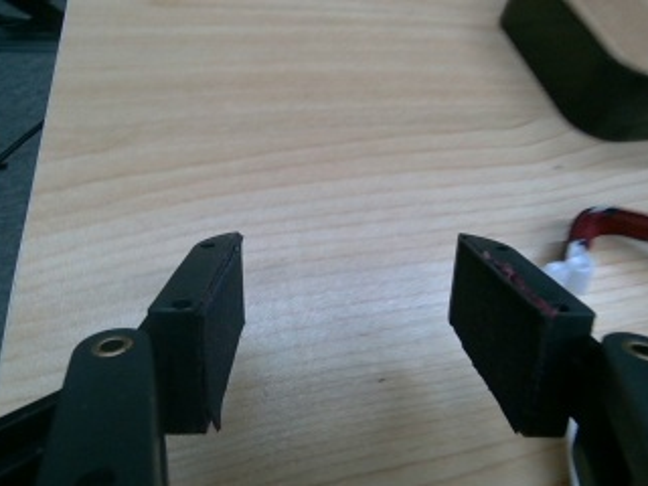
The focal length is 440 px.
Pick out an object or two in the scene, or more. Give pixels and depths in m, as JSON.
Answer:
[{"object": "white clasp", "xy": [574, 272], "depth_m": 0.126}]

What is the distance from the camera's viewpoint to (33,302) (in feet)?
0.388

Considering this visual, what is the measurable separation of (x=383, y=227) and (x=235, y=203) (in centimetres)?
4.9

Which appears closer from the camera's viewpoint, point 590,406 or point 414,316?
point 590,406

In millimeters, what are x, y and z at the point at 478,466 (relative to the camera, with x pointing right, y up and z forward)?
(38, -55, 110)

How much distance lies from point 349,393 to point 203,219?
0.228ft

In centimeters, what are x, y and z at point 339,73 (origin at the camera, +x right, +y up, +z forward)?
(0.6, 7.1, 18.6)

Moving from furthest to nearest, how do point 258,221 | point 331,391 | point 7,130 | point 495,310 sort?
point 7,130 > point 258,221 > point 331,391 > point 495,310

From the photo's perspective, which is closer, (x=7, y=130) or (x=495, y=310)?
(x=495, y=310)

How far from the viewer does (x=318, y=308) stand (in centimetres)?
12.7

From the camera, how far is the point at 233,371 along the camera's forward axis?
11.5cm

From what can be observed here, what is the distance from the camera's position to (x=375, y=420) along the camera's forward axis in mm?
113

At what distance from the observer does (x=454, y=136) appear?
0.173 m

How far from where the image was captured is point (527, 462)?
111mm

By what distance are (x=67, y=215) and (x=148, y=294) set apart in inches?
1.57

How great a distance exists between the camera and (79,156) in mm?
147

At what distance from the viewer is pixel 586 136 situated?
18.1 cm

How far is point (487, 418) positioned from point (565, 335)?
0.057m
